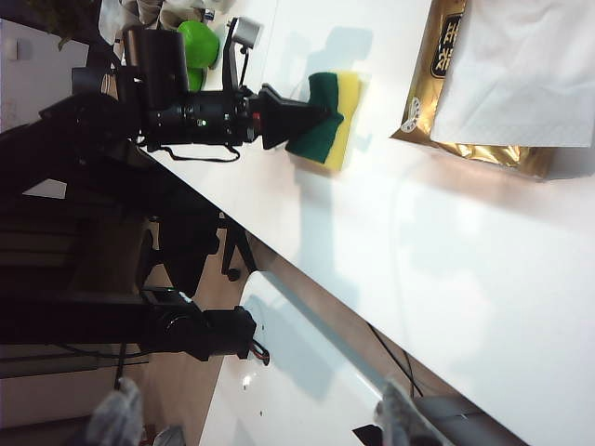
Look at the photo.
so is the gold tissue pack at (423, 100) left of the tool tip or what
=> no
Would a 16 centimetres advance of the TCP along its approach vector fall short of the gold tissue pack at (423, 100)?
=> yes
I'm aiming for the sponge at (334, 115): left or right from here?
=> Hmm, right.
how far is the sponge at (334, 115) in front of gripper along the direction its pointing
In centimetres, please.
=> Looks like 38.9 centimetres.
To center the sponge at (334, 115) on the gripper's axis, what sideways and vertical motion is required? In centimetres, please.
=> Move 3.5 centimetres to the right and 6.0 centimetres down.
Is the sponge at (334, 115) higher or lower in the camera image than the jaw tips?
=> In the camera image, the sponge at (334, 115) appears higher than the jaw tips.
